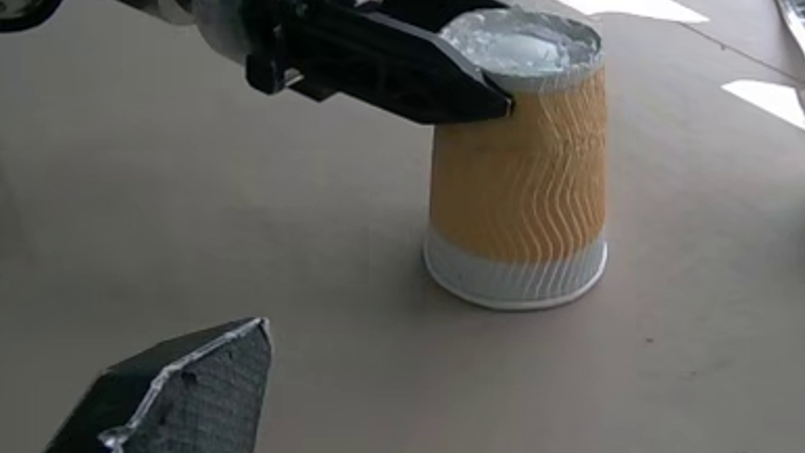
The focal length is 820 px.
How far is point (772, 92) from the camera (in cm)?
41.5
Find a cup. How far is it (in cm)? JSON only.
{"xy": [514, 241], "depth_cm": 28.4}
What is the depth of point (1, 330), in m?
0.29
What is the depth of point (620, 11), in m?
0.49
